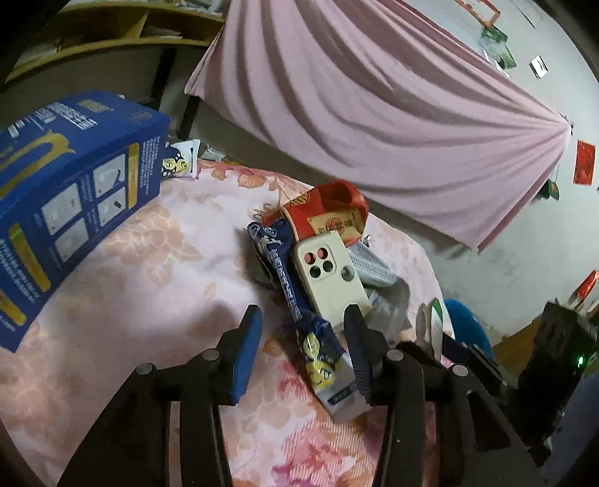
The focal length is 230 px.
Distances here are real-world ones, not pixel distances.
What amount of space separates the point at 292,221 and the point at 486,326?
2304 millimetres

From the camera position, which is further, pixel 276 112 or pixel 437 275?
pixel 437 275

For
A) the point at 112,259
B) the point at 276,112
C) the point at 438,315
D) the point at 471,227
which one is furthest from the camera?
the point at 471,227

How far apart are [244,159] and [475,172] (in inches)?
47.26

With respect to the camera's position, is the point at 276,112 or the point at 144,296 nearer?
the point at 144,296

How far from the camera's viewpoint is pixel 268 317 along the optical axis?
0.151 m

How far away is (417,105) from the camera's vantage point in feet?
2.425

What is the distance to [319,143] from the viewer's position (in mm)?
921

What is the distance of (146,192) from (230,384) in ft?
0.506

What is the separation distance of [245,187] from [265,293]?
0.136 metres

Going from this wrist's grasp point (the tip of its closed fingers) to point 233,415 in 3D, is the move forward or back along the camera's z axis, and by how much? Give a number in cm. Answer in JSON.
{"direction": "back", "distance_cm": 3.1}

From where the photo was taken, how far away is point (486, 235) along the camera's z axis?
976mm

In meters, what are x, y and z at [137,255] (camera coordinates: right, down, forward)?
(-0.110, 0.002, 0.127)

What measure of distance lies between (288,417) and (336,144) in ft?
3.254

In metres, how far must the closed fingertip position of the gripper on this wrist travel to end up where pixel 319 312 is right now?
0.033

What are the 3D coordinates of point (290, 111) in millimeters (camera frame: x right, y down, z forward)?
(-43, -599, 840)

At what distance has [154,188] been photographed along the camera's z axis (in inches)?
6.08

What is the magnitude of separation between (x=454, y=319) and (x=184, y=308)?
1.850 feet

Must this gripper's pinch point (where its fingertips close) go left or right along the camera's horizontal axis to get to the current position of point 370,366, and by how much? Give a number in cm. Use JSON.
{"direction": "right", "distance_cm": 2.6}

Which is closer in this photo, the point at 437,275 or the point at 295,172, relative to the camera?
the point at 295,172

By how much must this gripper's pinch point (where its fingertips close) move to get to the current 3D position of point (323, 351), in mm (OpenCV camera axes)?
(14, 26, 1)

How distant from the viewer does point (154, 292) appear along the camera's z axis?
12.1 cm

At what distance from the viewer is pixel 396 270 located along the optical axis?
11.77 inches

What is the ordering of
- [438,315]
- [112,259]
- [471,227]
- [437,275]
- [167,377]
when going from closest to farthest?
[167,377] < [112,259] < [438,315] < [471,227] < [437,275]

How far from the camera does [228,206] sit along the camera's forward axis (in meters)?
0.206

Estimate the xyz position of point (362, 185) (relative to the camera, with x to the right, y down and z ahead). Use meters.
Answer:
(0.290, -0.310, 1.010)

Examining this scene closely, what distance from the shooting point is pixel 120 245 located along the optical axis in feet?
0.405
